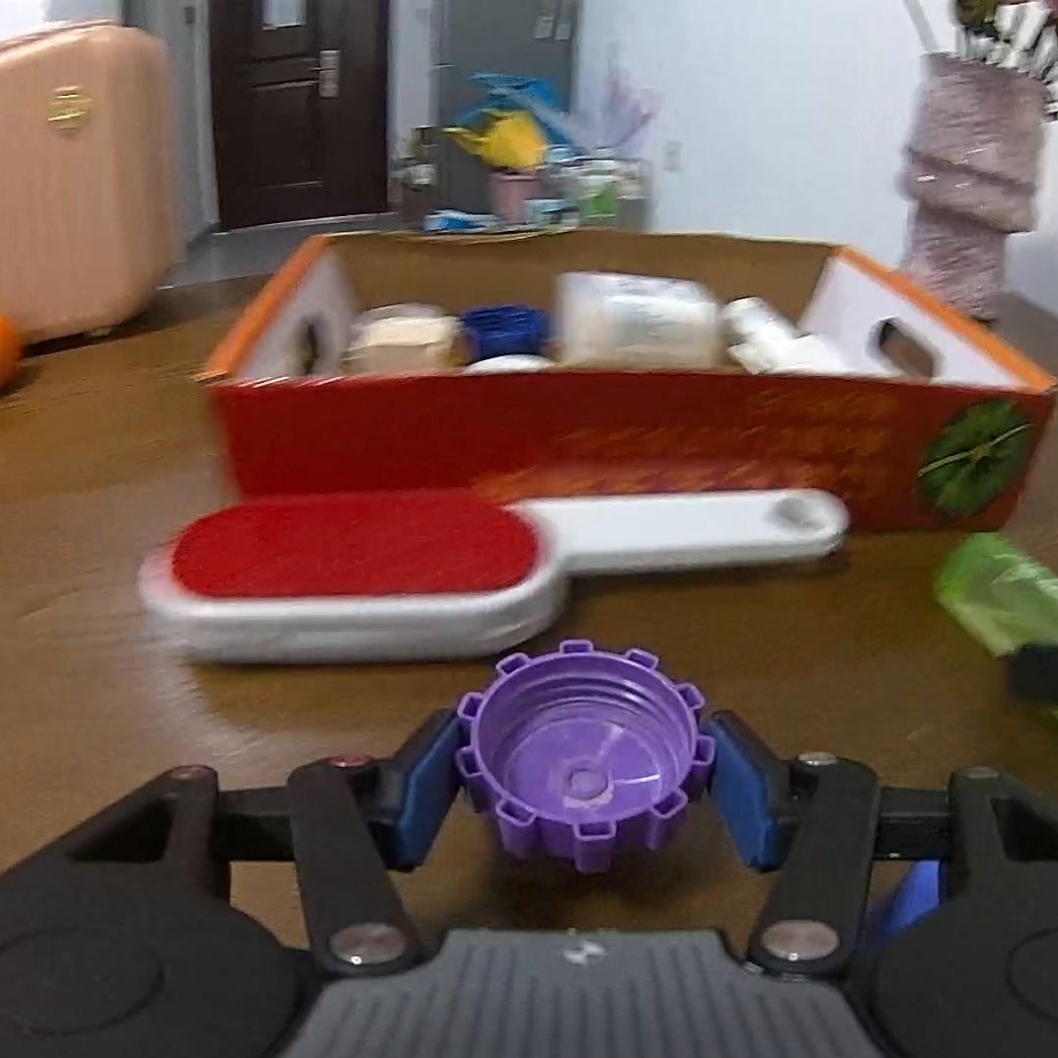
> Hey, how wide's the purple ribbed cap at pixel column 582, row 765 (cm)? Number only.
4.8
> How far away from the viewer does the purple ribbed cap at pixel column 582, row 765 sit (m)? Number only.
0.151
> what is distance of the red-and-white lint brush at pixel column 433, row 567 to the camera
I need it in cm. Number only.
21.5
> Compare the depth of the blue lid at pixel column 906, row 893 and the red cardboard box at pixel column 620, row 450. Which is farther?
red cardboard box
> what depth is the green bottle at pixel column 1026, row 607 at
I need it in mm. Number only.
217
